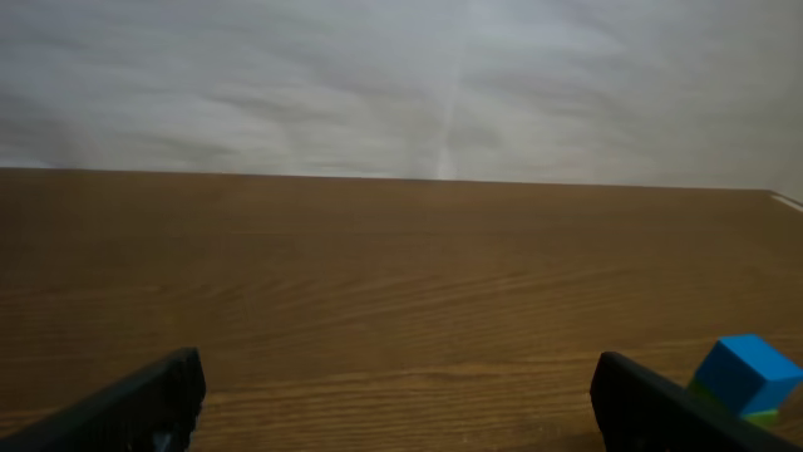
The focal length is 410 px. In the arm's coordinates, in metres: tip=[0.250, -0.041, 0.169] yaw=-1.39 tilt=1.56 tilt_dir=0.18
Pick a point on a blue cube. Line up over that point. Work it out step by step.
Blue cube: at (748, 374)
Where the gripper would land: below the picture
Gap right in the picture ≈ 0.227 m
Gap up in the picture ≈ 0.125 m
Picture right, in the arm's axes = (cos(yaw), sin(yaw)) = (cos(-1.39), sin(-1.39)) = (0.180, -0.984)
Picture up, in the arm's axes = (-sin(yaw), cos(yaw)) = (0.984, 0.180)
Move = gap right × picture right + gap up × picture up = 0.227 × (0.180, -0.984) + 0.125 × (0.984, 0.180) = (0.164, -0.201) m
Goal = tip + move = (0.250, -0.041) + (0.164, -0.201) = (0.414, -0.242) m
Length of the move = √(0.164² + (-0.201)²) = 0.259 m
Lined up already (within 0.02 m)? 0.259 ≥ 0.02, so no
